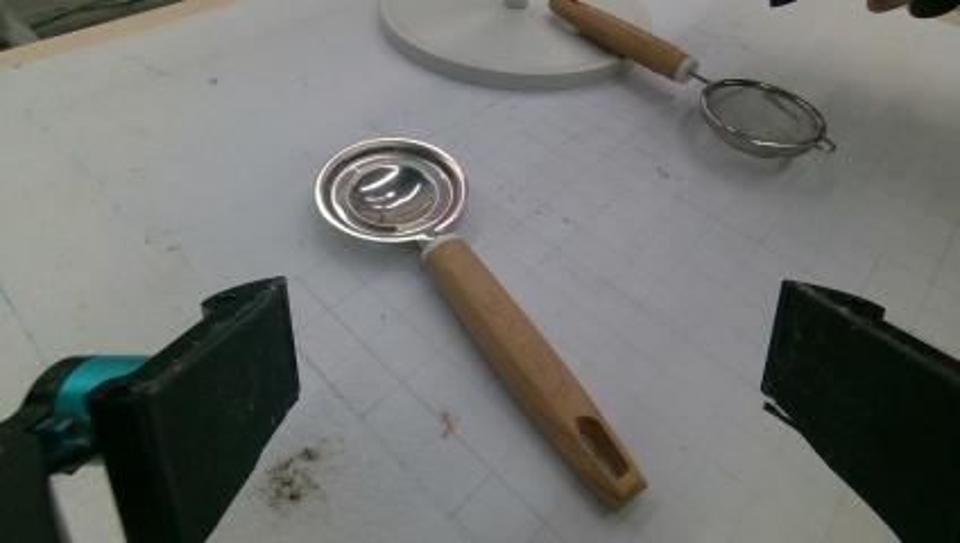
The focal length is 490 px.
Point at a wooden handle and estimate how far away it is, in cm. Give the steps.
Pixel: (537, 378)
Endpoints: (435, 241), (629, 499)
Size in the image = sqrt((629 - 435)^2 + (499 - 241)^2) = 323 px
True size: about 12.2 cm
Depth = focal length * true size / size in the image = 490 * 12.2 / 323 = 18.5 cm
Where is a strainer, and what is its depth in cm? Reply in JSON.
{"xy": [768, 123], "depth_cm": 31.6}
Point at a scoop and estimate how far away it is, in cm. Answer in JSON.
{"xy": [390, 184], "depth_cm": 24.1}
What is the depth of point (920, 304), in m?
0.23
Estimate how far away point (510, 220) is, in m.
0.25
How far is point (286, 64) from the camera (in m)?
0.33
